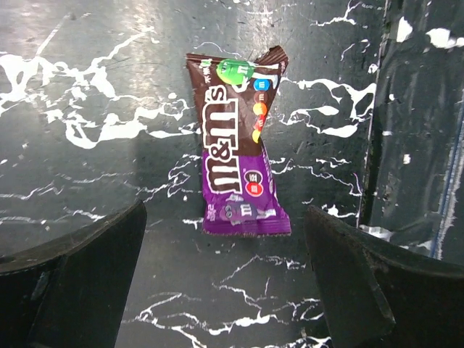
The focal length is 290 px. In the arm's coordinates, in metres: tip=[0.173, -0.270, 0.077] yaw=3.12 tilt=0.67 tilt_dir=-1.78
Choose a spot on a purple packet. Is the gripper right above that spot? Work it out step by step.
Purple packet: at (234, 90)
Where the gripper would land: (215, 190)
Offset right in the picture ≈ 0.010 m
Offset up in the picture ≈ 0.063 m
Picture right, in the arm's axes = (cos(yaw), sin(yaw)) = (cos(3.12), sin(3.12)) = (-1.000, 0.022)
Picture up, in the arm's axes = (-sin(yaw), cos(yaw)) = (-0.022, -1.000)
Move = offset right × picture right + offset up × picture up = 0.010 × (-1.000, 0.022) + 0.063 × (-0.022, -1.000) = (-0.011, -0.063) m
Target = tip + move = (0.173, -0.270) + (-0.011, -0.063) = (0.162, -0.333) m
Length of the move = √((-0.011)² + (-0.063)²) = 0.064 m
Lined up (within 0.02 m)? 0.064 ≥ 0.02, so no
